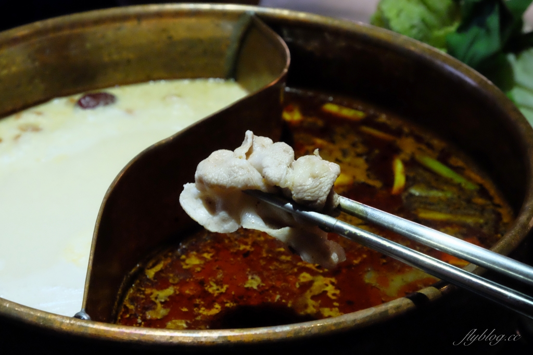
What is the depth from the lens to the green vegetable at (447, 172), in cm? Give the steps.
Edges: (417, 154), (475, 189)
Actual span parallel to the image plane ≈ 4.3 cm
Span in the image = sqrt((475 - 417)^2 + (189 - 154)^2) = 68 px
Focal length ≈ 720 px
Distance from the camera = focal length * actual span / span in the image = 720 * 4.3 / 68 = 45.5 cm
